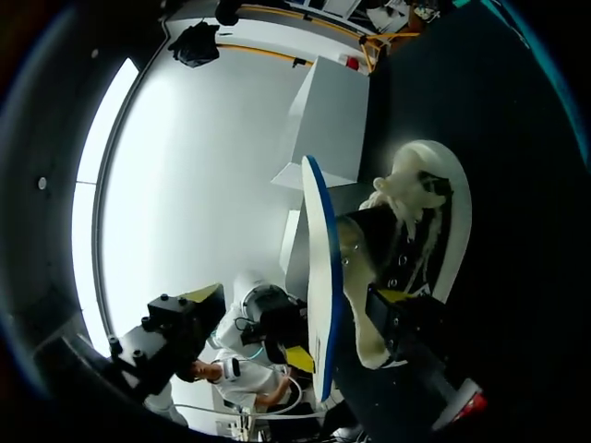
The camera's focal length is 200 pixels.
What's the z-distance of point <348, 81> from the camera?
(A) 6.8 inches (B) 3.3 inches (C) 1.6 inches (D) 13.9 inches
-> (D) 13.9 inches
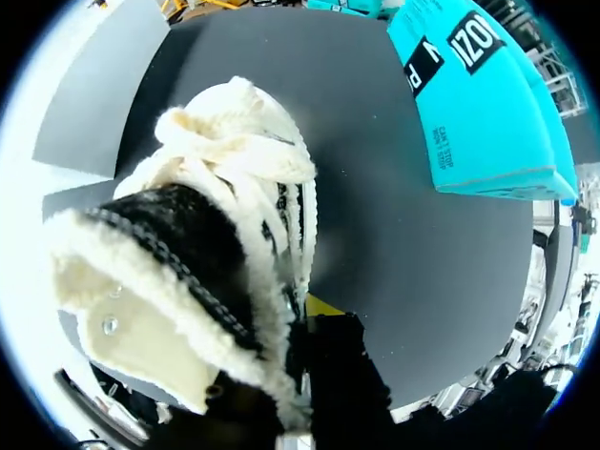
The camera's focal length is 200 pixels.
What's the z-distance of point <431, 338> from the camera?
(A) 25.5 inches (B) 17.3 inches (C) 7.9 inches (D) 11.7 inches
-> (C) 7.9 inches
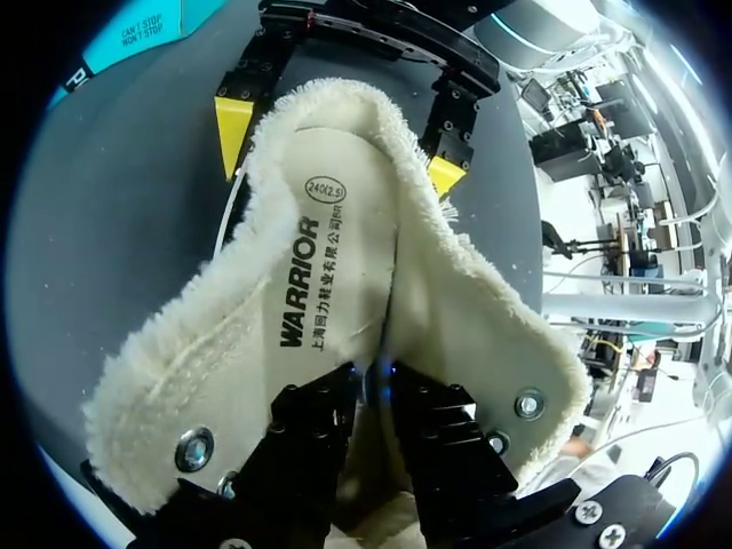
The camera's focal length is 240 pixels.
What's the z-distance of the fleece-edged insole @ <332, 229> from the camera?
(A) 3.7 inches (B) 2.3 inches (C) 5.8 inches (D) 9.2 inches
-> (A) 3.7 inches
